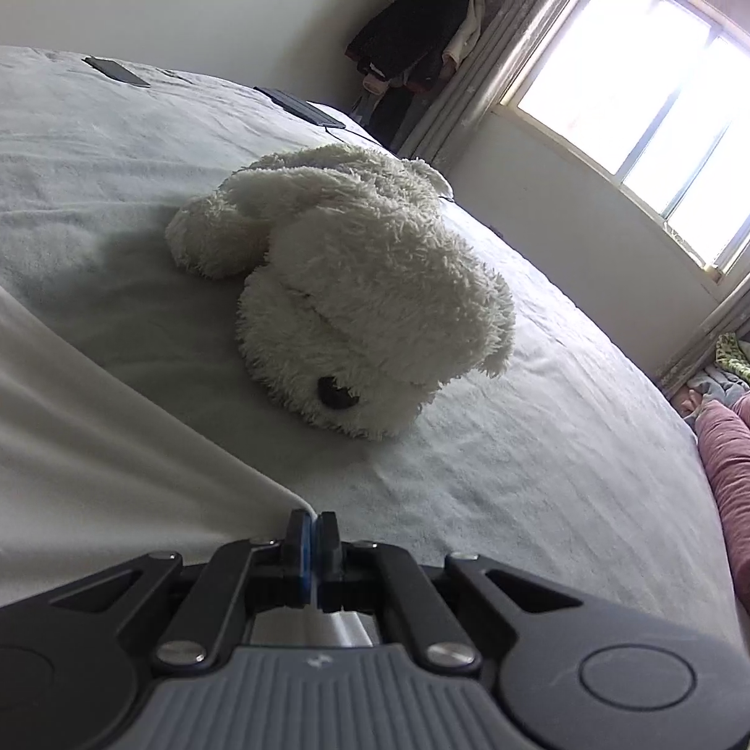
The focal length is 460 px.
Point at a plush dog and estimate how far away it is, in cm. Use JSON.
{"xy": [355, 297], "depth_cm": 19.4}
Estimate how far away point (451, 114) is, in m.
1.812
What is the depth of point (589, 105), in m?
1.603
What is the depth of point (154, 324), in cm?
22.0
